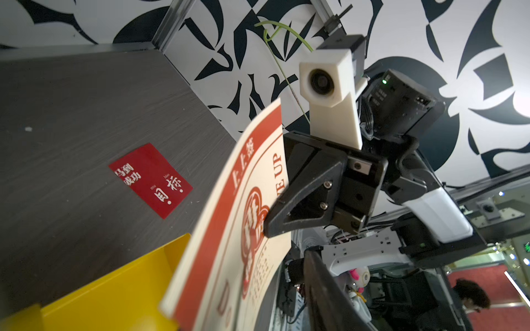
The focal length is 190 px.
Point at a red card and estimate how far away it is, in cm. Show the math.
Position in the image: (144, 170)
Edge pixels: (136, 193), (167, 161)
Size in the image = √((167 - 136)² + (193 - 161)²) = 45 px
Physical size ≈ 9.3 cm
Depth = focal length × physical size / size in the image = 190 × 9.3 / 45 = 39.3 cm
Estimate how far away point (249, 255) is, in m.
0.11
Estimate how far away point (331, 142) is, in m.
0.18
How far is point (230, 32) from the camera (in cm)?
59.1
